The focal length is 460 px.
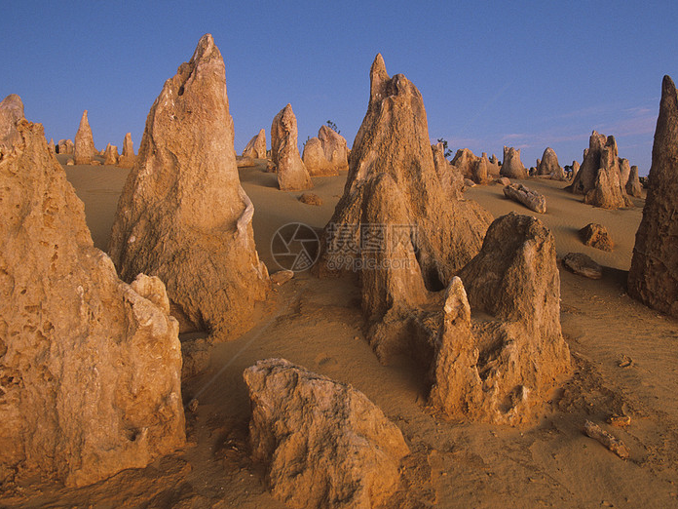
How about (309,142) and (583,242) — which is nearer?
(583,242)

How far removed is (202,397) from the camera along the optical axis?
169 inches

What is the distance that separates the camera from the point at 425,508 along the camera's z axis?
299cm

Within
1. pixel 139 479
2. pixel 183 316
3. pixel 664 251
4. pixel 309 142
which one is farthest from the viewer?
pixel 309 142

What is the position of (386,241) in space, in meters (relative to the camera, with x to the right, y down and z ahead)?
(0.54, -0.15, 5.31)

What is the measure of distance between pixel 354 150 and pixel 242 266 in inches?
119

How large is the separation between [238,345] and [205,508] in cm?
236

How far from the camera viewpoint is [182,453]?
338 cm

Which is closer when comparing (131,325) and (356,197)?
(131,325)

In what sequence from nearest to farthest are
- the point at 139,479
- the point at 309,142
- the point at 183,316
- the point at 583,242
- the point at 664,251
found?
the point at 139,479 < the point at 183,316 < the point at 664,251 < the point at 583,242 < the point at 309,142

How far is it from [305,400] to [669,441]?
10.4ft

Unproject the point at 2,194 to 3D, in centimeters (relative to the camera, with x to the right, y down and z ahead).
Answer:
(-227, -41, 313)

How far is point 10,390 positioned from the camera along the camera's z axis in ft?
10.2

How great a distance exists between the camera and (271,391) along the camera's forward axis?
328 centimetres

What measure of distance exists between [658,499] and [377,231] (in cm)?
351

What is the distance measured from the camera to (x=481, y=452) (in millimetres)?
3565

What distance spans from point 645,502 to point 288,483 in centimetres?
251

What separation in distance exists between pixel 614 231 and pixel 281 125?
1172 cm

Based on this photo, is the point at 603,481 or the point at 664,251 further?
the point at 664,251

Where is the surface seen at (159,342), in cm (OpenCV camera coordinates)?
(-131, 64, 340)

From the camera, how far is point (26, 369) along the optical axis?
3.11 meters

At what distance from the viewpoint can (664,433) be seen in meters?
3.99

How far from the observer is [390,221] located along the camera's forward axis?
5.41 m
